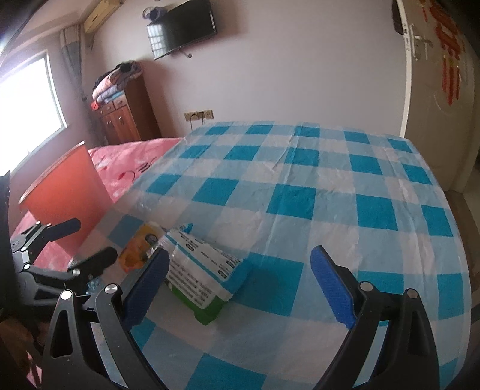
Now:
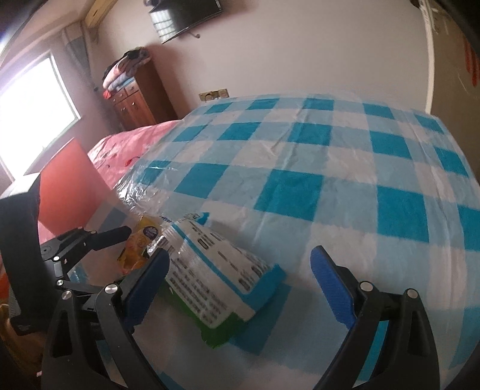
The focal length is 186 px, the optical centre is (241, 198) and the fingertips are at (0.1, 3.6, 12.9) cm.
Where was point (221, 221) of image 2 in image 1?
[240, 223]
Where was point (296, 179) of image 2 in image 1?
[296, 191]
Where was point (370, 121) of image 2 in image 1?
[349, 146]
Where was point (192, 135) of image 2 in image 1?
[198, 153]
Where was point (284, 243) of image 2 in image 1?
[293, 235]
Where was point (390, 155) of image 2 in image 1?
[366, 173]
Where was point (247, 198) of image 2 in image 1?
[260, 205]
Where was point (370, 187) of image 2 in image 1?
[351, 196]
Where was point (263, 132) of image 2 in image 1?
[264, 155]
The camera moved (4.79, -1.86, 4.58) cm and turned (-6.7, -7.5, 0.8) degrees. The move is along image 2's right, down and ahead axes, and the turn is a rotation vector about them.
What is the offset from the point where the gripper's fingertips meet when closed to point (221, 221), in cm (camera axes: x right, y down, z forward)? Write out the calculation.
Match in image 1: (240, 223)
Lens distortion: small
Without the rotation = (240, 223) rotated by (6.7, 7.5, -0.8) degrees = (265, 201)
Shift in x = 265 − 221 = 44 px
Pixels from centre = 265 − 241 = 24 px
Depth = (focal length × move right − pixels from centre × move ahead) ÷ shift = (186 × 4.79 − 24 × 4.58) ÷ 44 = (890.94 − 109.92) ÷ 44 = 781.02 ÷ 44 = 17.8 cm
Right of the camera = (x − centre x) × depth ÷ focal length = (221 − 241) × 17.8 ÷ 186 = -1.9 cm
Down from the camera = (y − centre y) × depth ÷ focal length = (221 − 198) × 17.8 ÷ 186 = 2.2 cm
From the fingertips = (right, down, depth) − fingertips = (-1.9, 2.2, 17.8) − (0.1, 3.6, 12.9) = (-2.0, -1.4, 4.9) cm
Would the fingertips close on that exact spot? no
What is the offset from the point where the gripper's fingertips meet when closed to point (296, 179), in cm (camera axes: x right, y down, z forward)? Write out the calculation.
Match in image 1: (296, 191)
Lens distortion: small
Without the rotation = (296, 191) rotated by (6.7, 7.5, -0.8) degrees = (324, 167)
Shift in x = 324 − 296 = 28 px
Pixels from centre = 324 − 241 = 83 px
Depth = (focal length × move right − pixels from centre × move ahead) ÷ shift = (186 × 4.79 − 83 × 4.58) ÷ 28 = (890.94 − 380.14) ÷ 28 = 510.8 ÷ 28 = 18.2 cm
Right of the camera ≈ 5.6 cm
Down from the camera ≈ -1.9 cm
From the fingertips = (right, down, depth) − fingertips = (5.6, -1.9, 18.2) − (0.1, 3.6, 12.9) = (5.5, -5.5, 5.3) cm
Would the fingertips close on that exact spot? no
